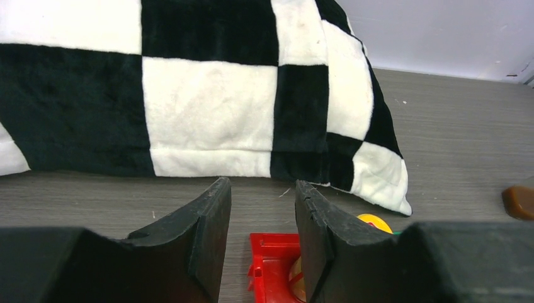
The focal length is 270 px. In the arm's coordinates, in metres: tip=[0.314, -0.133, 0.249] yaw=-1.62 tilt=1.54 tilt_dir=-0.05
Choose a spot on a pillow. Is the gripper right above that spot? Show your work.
Pillow: pixel (156, 88)
Spot straight below the gripper: (230, 284)
Gap right in the image ≈ -0.104 m
Gap up in the image ≈ 0.153 m
Image right, in the arm's axes = (cos(yaw), sin(yaw)) = (cos(-1.62), sin(-1.62)) = (-0.049, -0.999)
Image up, in the arm's axes = (-sin(yaw), cos(yaw)) = (0.999, -0.049)
Move = gap right * image right + gap up * image up = -0.104 * (-0.049, -0.999) + 0.153 * (0.999, -0.049) = (0.158, 0.096) m
Goal = tip + move = (0.314, -0.133) + (0.158, 0.096) = (0.472, -0.037) m
Length of the move = sqrt(0.158^2 + 0.096^2) = 0.185 m
Lined up (within 0.02 m)? 0.185 >= 0.02, so no
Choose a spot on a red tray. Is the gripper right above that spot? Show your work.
Red tray: pixel (275, 246)
Spot straight below the gripper: (230, 284)
Gap right in the image ≈ 0.046 m
Gap up in the image ≈ 0.034 m
Image right, in the arm's axes = (cos(yaw), sin(yaw)) = (cos(-1.62), sin(-1.62)) = (-0.049, -0.999)
Image up, in the arm's axes = (-sin(yaw), cos(yaw)) = (0.999, -0.049)
Move = gap right * image right + gap up * image up = 0.046 * (-0.049, -0.999) + 0.034 * (0.999, -0.049) = (0.032, -0.048) m
Goal = tip + move = (0.314, -0.133) + (0.032, -0.048) = (0.346, -0.181) m
Length of the move = sqrt(0.032^2 + (-0.048)^2) = 0.058 m
Lined up (within 0.02 m)? 0.058 >= 0.02, so no
